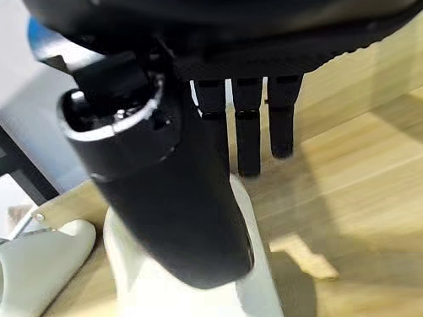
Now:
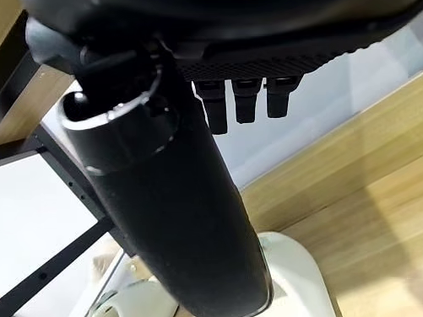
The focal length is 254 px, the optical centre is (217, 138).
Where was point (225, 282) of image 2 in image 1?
on the gripper
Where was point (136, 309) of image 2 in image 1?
[30, 260]
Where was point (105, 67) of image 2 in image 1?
on the gripper
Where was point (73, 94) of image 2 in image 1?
on the gripper
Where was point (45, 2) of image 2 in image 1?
on the gripper
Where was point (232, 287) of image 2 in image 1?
on the gripper
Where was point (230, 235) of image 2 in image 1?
on the gripper
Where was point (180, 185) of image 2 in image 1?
on the gripper
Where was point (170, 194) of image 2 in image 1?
on the gripper
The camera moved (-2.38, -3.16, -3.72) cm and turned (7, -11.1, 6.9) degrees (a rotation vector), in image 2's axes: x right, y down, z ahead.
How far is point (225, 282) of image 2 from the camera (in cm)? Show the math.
In image 1: it moves with the camera, so can't triangulate
Depth ≈ 8.1 cm
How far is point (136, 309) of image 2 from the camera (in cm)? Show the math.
In image 1: (30, 260)
Lens distortion: small
With the camera's turn undone = (30, 260) rotated by (-7, 11.1, -6.9) degrees = (104, 303)
Disparity in x = 104 − 136 = -32 px
Pixels from centre = 104 − 217 = -113 px
Depth = (focal length × move right − pixels from centre × move ahead) / disparity = (254 × (-2.38) − (-113) × (-3.72)) / (-32) = (-604.52 − 420.36) / (-32) = -1024.88 / (-32) = 32.0 cm
